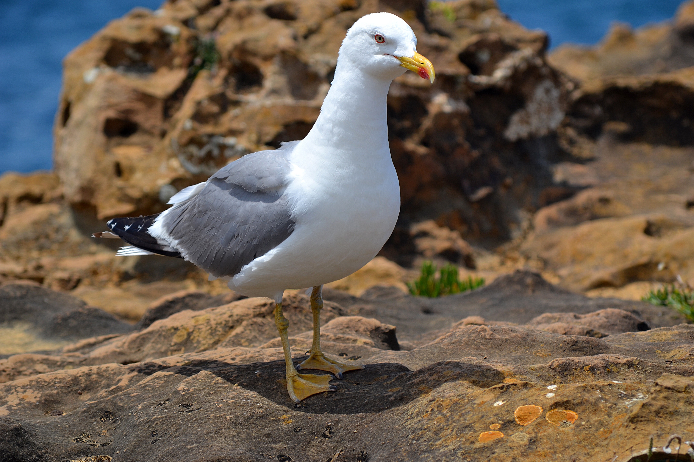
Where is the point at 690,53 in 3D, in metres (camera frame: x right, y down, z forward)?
(11.69, -6.06, 19.31)

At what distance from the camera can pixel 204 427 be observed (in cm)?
321

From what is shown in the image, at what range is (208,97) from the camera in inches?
365

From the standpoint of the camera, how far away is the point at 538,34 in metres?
12.1

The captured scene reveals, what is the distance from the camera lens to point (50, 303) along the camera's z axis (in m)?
6.91

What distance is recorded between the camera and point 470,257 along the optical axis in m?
10.6

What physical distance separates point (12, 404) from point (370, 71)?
3294 millimetres

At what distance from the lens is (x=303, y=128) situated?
366 inches

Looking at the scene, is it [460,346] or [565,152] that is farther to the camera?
[565,152]

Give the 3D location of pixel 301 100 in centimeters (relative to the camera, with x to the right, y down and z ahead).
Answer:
(-76, -215, 938)

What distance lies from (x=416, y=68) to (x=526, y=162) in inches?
400

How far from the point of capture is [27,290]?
7.01m

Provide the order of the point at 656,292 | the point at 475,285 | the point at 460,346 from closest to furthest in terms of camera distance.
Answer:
the point at 460,346 → the point at 656,292 → the point at 475,285

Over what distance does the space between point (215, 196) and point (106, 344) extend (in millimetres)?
2519

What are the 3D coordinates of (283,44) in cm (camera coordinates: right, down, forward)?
(-106, -309, 940)

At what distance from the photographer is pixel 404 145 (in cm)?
1016

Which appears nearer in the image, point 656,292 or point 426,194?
point 656,292

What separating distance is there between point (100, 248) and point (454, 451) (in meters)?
8.98

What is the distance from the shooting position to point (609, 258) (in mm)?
9023

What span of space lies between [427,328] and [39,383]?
3.50 metres

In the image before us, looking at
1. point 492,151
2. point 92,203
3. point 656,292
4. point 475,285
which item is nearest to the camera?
point 656,292

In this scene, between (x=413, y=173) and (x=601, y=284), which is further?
(x=413, y=173)

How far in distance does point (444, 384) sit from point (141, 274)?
25.8 feet
